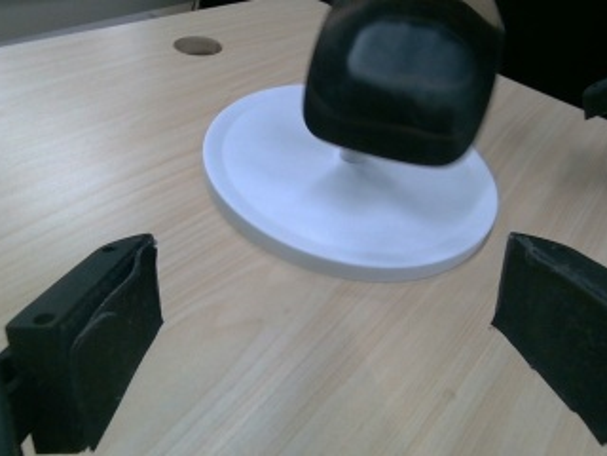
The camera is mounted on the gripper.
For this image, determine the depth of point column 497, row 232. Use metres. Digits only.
0.280
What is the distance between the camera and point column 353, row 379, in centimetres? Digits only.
19.0
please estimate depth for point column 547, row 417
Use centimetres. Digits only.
19.2
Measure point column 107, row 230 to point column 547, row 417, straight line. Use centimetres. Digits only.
24.1
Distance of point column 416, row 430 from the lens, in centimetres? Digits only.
17.8
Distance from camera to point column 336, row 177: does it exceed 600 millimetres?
no
